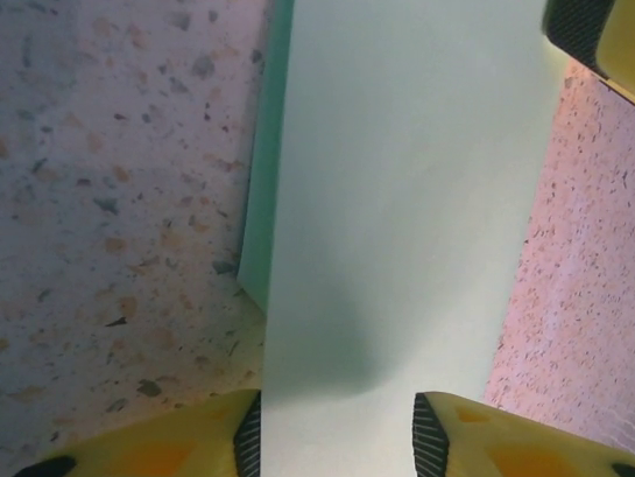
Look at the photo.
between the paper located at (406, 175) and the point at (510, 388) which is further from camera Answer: the point at (510, 388)
